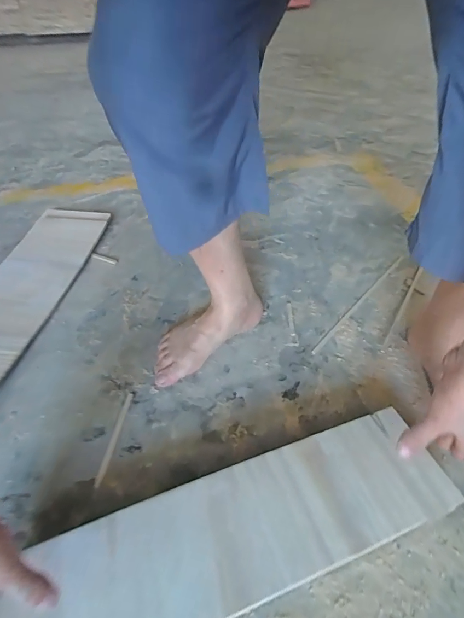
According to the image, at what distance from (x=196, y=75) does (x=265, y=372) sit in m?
0.473

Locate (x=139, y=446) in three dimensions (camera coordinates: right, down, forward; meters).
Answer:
(-0.145, 0.216, 0.578)

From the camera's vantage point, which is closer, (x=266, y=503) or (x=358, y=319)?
(x=266, y=503)

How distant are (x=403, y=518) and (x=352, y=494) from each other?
0.206ft

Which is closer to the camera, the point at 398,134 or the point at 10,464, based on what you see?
the point at 10,464

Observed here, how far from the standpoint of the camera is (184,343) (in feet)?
2.213

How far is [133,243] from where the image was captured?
930 millimetres

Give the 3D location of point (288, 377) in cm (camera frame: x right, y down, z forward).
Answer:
(10.1, 12.3, 66.4)

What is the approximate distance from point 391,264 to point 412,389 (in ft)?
1.128

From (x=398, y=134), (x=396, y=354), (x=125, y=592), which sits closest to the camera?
(x=125, y=592)

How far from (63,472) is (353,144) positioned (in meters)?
1.362

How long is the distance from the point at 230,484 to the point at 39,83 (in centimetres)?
209.4

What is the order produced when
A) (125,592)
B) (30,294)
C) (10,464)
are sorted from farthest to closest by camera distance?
(30,294)
(10,464)
(125,592)

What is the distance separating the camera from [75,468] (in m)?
0.556

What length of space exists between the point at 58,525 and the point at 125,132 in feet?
1.653

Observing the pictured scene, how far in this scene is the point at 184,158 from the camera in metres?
0.410

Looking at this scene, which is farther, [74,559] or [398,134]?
[398,134]

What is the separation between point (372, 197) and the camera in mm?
1071

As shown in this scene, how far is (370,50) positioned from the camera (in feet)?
7.318

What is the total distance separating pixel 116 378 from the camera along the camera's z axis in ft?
2.187

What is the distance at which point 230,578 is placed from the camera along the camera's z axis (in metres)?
0.404

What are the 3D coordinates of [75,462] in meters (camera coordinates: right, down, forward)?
(-0.240, 0.235, 0.562)

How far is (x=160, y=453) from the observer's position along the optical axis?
0.567m
